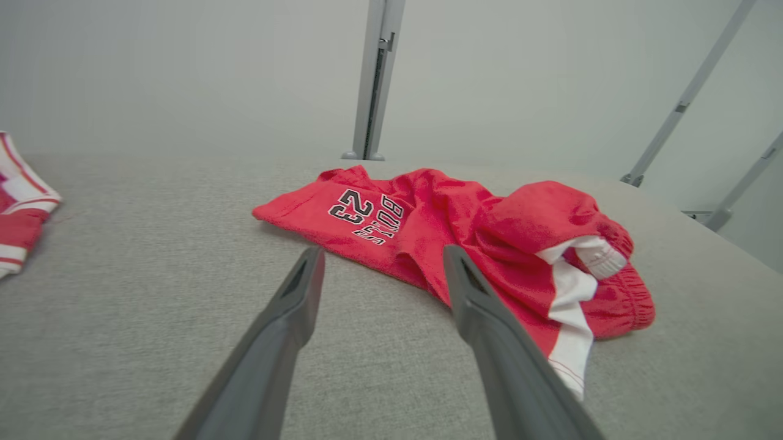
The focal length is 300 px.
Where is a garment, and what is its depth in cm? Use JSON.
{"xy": [547, 248], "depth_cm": 19.8}
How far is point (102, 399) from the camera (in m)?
0.13
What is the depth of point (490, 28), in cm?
66.1
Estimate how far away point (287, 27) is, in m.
0.56
